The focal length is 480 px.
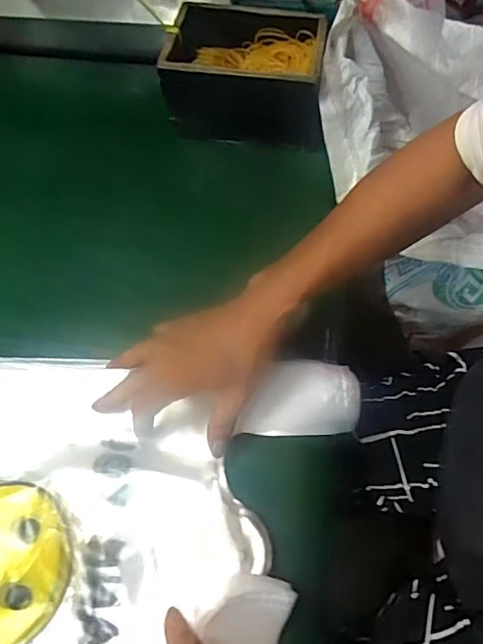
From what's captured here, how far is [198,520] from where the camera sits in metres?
0.389

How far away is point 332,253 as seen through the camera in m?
0.362

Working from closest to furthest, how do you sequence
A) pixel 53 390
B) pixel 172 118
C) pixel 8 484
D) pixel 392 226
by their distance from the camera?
pixel 392 226, pixel 8 484, pixel 53 390, pixel 172 118

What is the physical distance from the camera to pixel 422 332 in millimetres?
737

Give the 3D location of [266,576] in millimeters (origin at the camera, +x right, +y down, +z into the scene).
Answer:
(19, 183, 354)

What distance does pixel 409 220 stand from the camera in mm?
367

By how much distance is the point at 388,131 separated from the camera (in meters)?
0.580

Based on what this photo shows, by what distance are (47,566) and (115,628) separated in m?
0.067

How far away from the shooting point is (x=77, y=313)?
49.6 centimetres

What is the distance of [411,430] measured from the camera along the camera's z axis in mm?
494

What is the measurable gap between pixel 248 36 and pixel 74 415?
1.502ft

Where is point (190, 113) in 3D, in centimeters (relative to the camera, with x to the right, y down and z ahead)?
(-5.7, -24.0, 55.0)

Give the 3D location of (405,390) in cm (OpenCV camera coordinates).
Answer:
(17.9, 7.4, 50.9)

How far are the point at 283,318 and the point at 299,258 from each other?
5.0cm

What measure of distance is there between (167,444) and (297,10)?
0.488m

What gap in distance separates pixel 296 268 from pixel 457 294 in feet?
1.143

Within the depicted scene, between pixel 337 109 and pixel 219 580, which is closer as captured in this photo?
pixel 219 580

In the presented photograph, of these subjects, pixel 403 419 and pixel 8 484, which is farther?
pixel 403 419

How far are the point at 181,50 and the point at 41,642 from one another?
57.1 centimetres

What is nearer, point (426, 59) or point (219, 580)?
point (219, 580)

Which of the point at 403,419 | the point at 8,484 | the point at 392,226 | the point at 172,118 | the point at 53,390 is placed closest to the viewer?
the point at 392,226

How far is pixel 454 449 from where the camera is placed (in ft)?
1.461

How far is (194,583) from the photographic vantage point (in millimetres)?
365
